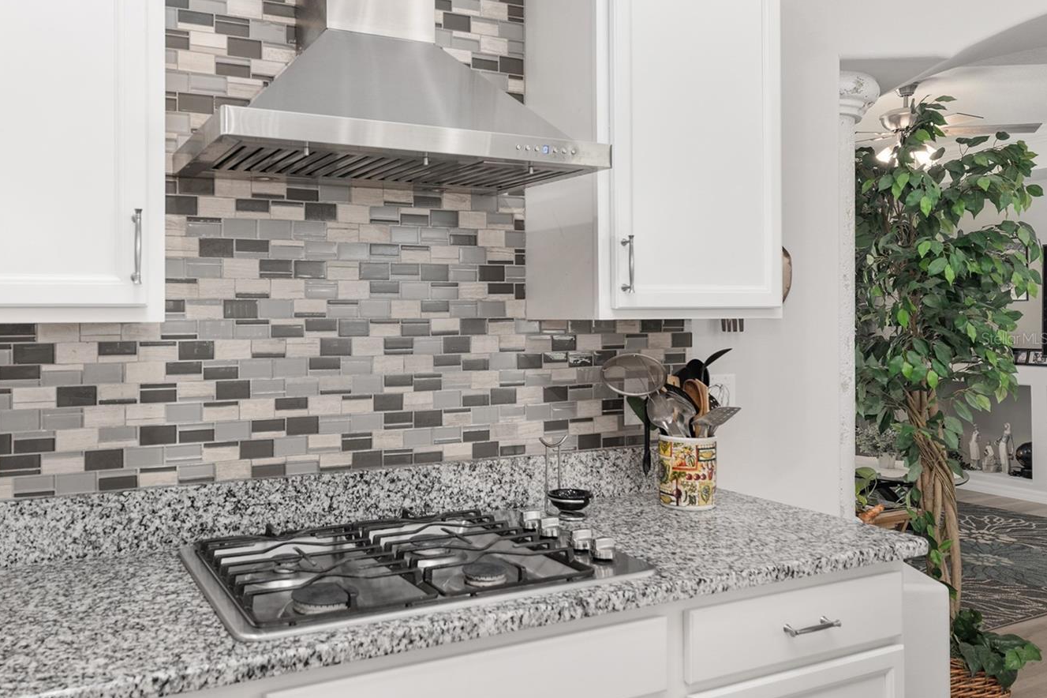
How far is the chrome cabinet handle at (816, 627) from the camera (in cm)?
164.4
